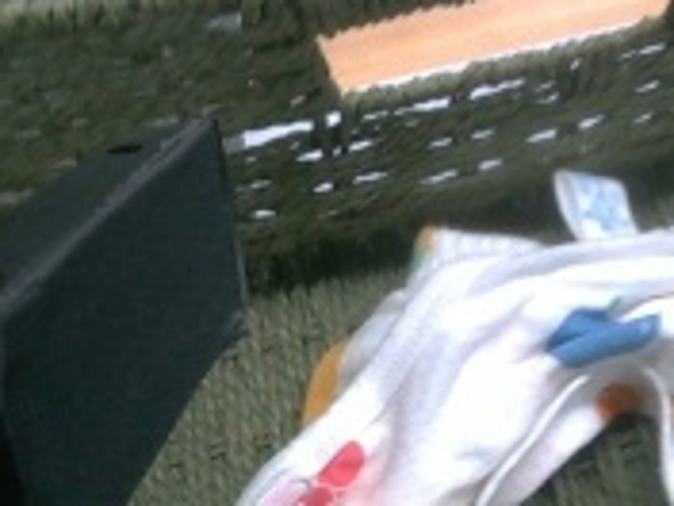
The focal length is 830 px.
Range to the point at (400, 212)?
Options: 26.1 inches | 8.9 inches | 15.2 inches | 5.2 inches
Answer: 8.9 inches
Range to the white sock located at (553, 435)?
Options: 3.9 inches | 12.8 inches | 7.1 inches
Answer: 7.1 inches
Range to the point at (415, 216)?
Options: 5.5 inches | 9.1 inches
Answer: 9.1 inches
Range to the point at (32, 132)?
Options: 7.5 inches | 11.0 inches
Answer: 7.5 inches
